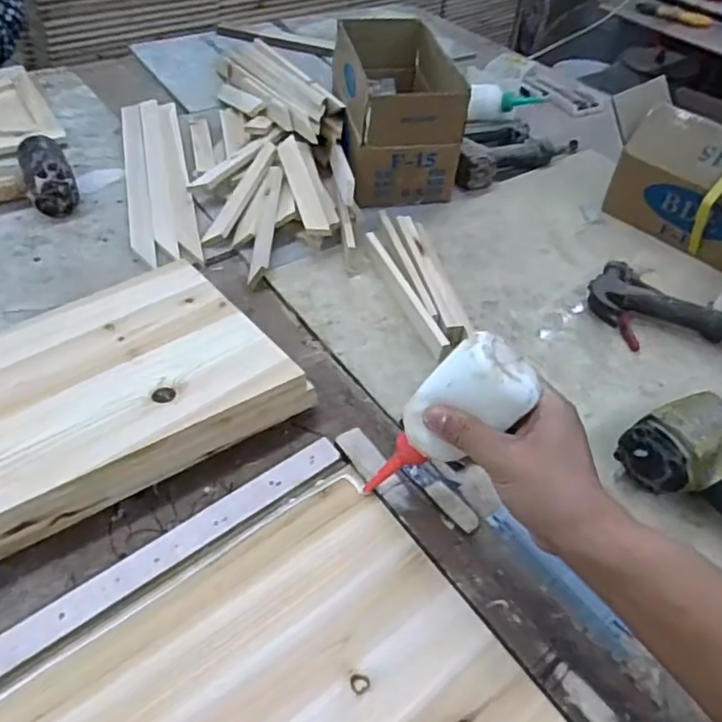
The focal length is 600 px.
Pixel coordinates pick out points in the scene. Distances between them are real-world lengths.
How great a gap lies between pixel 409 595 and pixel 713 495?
0.270 metres

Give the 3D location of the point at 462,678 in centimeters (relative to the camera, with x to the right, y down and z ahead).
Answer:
(6.8, 21.1, 40.1)

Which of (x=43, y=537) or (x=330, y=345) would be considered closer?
(x=43, y=537)

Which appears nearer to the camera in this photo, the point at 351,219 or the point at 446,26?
the point at 351,219

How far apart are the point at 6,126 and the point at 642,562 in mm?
933

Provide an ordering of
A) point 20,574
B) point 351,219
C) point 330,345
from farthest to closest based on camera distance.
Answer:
point 351,219 → point 330,345 → point 20,574

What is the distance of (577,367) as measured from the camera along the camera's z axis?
24.68 inches

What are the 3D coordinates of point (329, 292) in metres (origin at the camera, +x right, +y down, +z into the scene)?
(-0.036, -0.079, 0.691)

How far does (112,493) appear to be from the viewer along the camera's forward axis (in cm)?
47.1

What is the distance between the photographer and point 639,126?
0.765 meters

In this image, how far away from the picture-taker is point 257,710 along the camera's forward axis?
387 millimetres

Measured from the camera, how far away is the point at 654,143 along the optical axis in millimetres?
752

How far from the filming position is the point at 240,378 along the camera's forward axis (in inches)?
20.48

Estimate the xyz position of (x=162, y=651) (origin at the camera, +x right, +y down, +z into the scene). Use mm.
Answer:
(-134, 196, 406)

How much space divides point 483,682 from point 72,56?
1559 millimetres

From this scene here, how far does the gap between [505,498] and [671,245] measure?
0.553 metres

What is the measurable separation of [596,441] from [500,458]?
0.693ft

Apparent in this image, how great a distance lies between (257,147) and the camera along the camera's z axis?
2.667 feet

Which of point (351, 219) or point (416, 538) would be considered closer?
point (416, 538)

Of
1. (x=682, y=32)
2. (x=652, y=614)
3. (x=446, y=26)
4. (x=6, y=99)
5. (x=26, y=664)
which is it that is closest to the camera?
(x=652, y=614)

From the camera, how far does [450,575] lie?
447 mm

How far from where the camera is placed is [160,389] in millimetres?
507

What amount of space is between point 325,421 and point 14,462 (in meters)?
0.252
